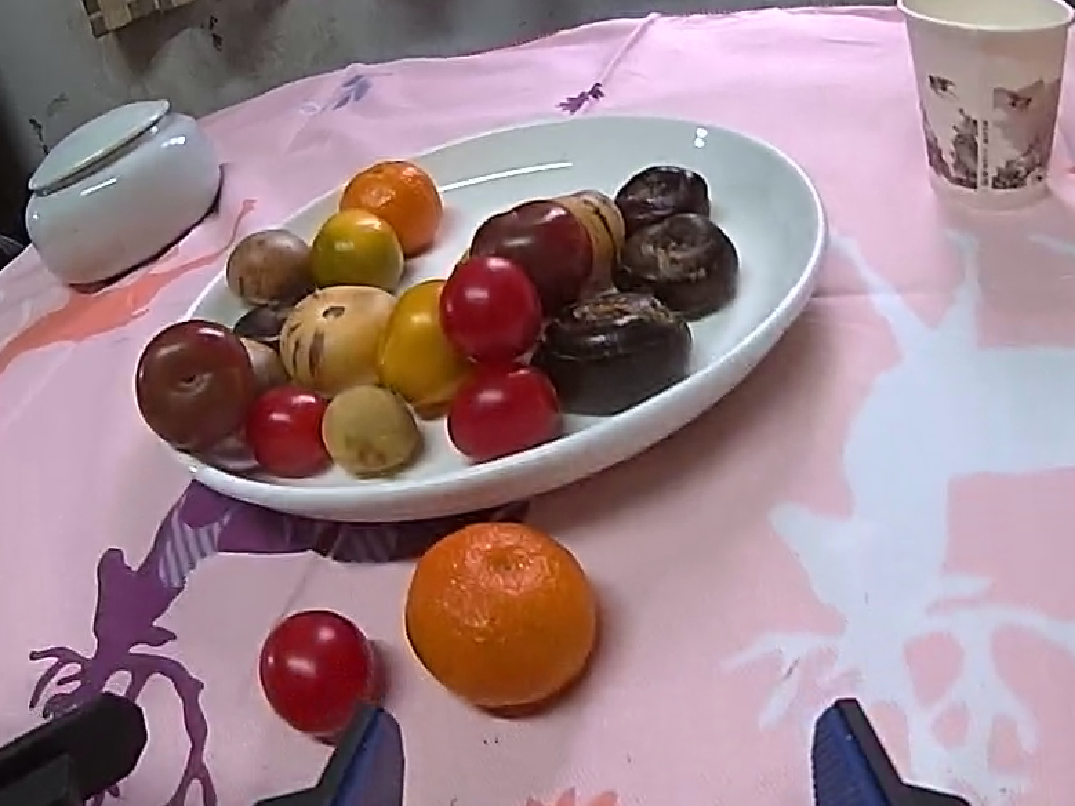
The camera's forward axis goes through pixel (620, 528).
If the camera's axes are x forward, y left, z up, what are the coordinates of the paper cup relative to the camera, in centimeters?
Answer: (25.3, -13.6, 16.5)
